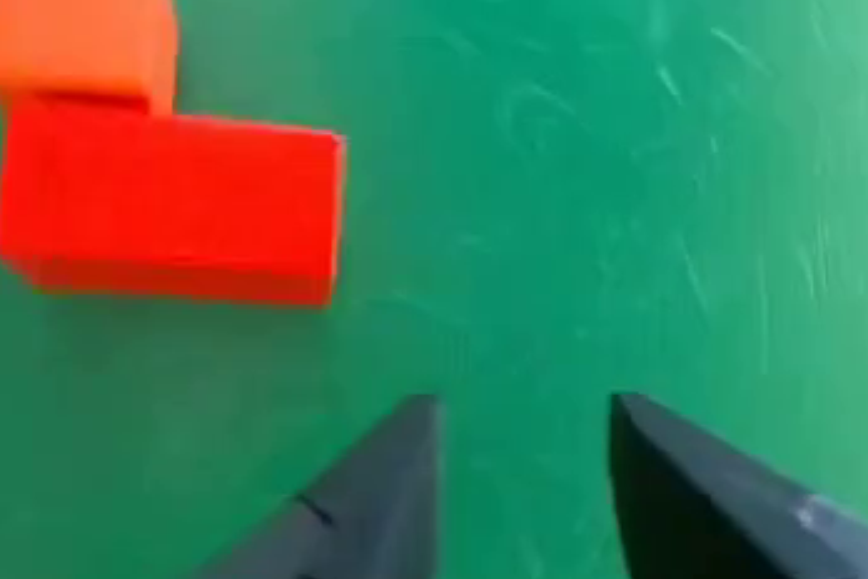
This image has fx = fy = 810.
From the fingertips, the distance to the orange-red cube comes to 10.8 cm.
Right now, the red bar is 7.5 cm from the gripper tips.
